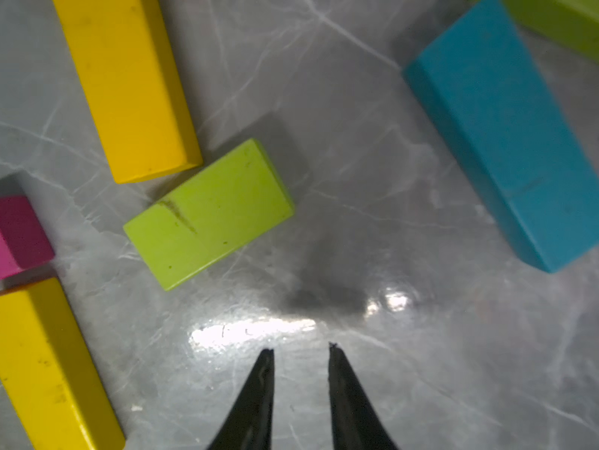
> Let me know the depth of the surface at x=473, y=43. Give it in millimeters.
83 mm
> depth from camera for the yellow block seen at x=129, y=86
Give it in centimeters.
8.4 cm
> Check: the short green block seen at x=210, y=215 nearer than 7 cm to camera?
no
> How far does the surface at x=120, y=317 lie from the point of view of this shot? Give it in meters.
0.118 m
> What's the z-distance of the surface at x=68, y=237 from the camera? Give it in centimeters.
11.1 cm
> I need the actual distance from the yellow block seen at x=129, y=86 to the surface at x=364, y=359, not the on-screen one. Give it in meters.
0.141 m
